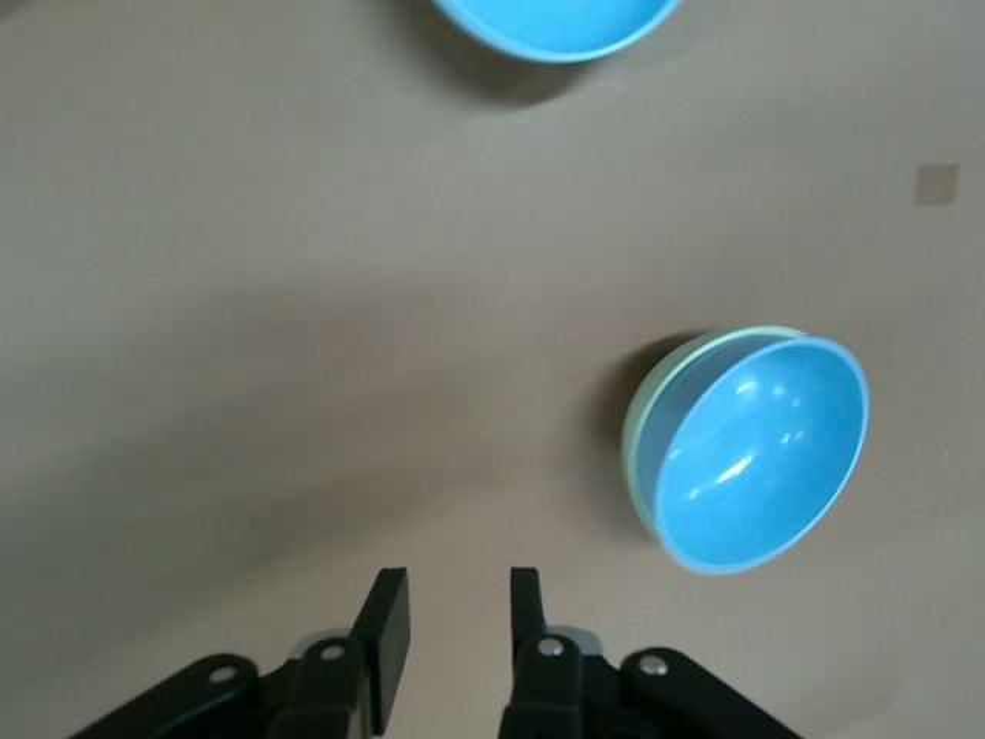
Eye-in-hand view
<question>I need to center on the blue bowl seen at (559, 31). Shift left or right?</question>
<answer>right</answer>
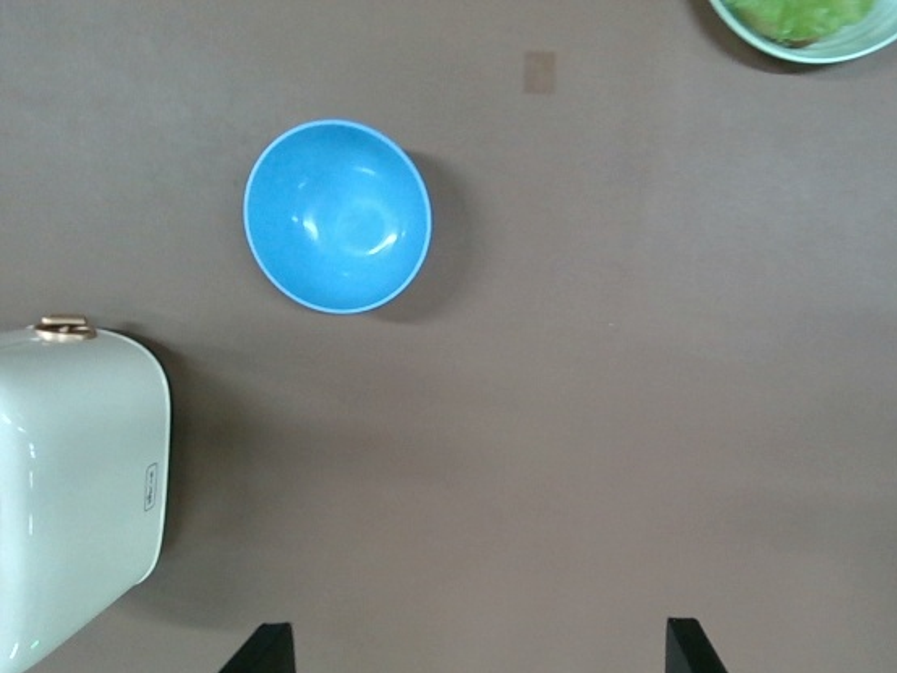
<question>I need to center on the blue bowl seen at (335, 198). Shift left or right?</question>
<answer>left</answer>
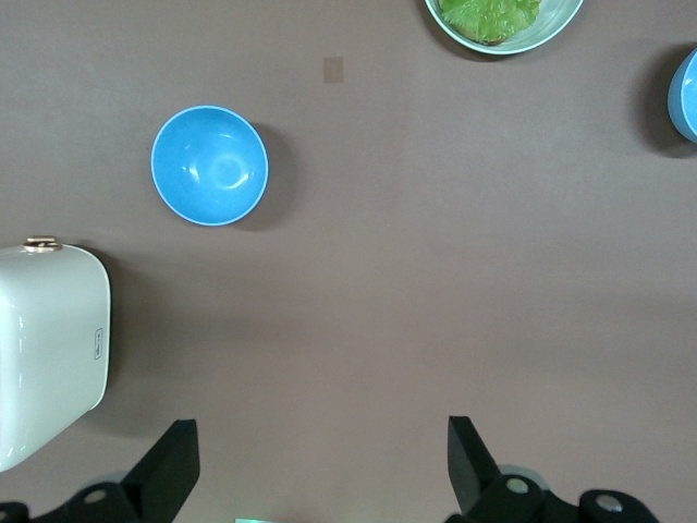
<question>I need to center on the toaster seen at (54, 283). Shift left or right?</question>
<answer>left</answer>
